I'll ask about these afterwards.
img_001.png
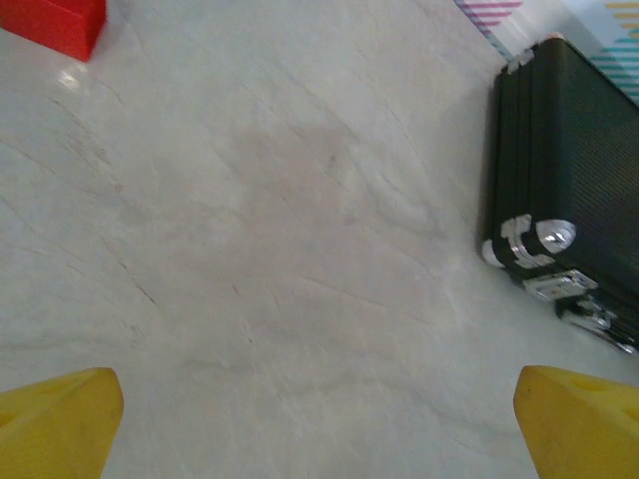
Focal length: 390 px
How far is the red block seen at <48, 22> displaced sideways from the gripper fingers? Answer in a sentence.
Relative to the jaws, the side-to-side position of the red block seen at <48, 22> is 0.126 m to the left.
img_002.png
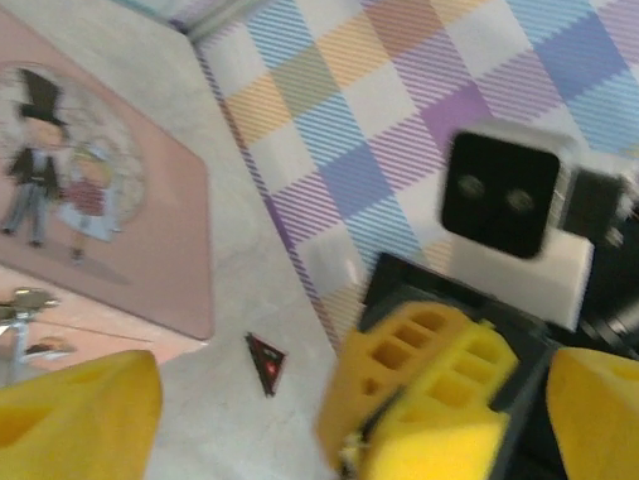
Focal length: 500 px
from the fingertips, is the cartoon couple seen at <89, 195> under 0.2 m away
No.
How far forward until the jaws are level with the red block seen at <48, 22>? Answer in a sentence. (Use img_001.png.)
The approach-axis offset between the TCP and the red block seen at <48, 22> is 0.142 m.
